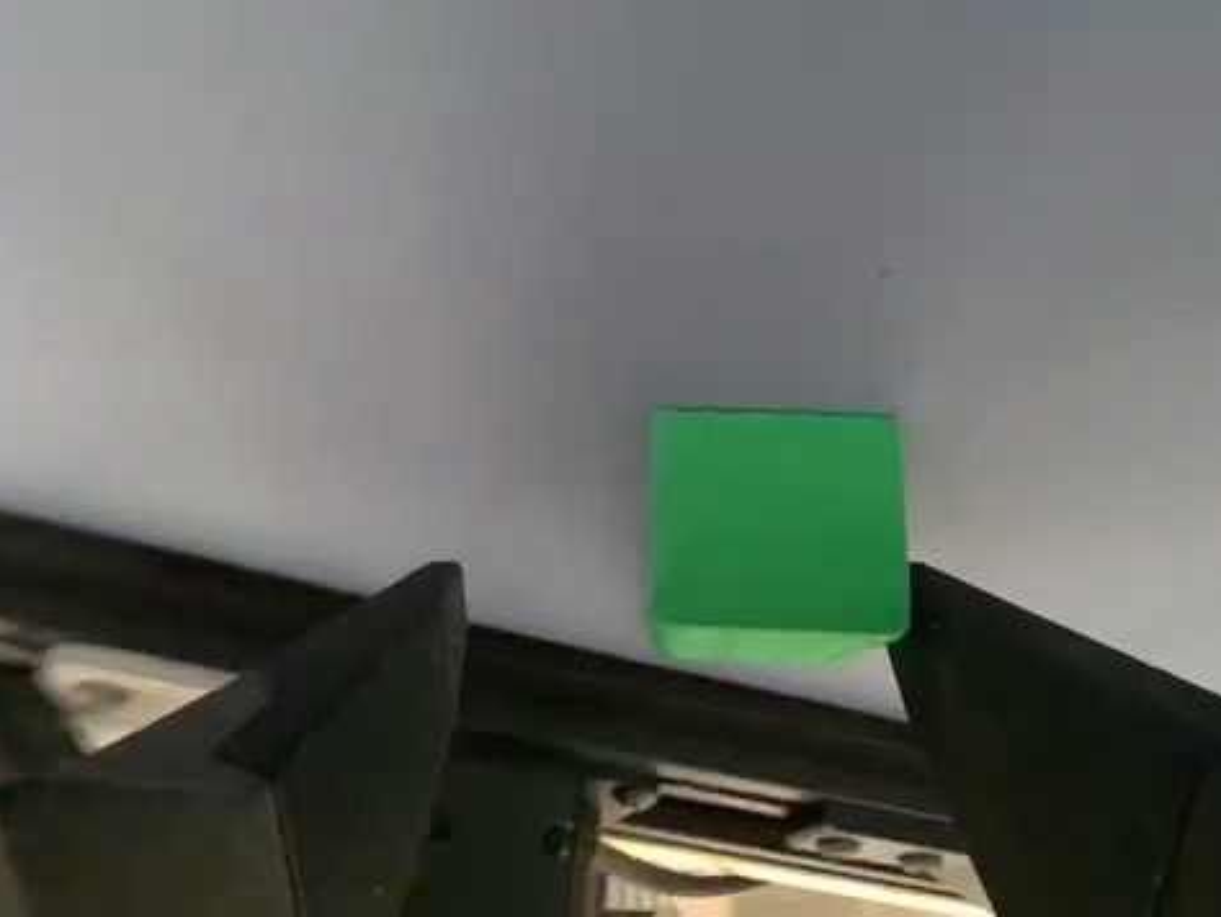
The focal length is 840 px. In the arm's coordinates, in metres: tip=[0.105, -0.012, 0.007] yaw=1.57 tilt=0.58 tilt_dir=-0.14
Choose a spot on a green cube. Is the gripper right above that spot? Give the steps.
Green cube: at (774, 529)
Going straight down, the gripper lands at: (679, 606)
Error right in the picture ≈ 0.011 m
Error up in the picture ≈ 0.013 m
Picture right, in the arm's axes = (cos(yaw), sin(yaw)) = (cos(1.57), sin(1.57)) = (0.001, 1.000)
Picture up, in the arm's axes = (-sin(yaw), cos(yaw)) = (-1.000, 0.001)
Move = error right × picture right + error up × picture up = 0.011 × (0.001, 1.000) + 0.013 × (-1.000, 0.001) = (-0.013, 0.011) m
Target = tip + move = (0.105, -0.012) + (-0.013, 0.011) = (0.092, -0.001) m
Length of the move = √((-0.013)² + 0.011²) = 0.017 m
Lined up (within 0.02 m)? 0.017 < 0.02, so yes
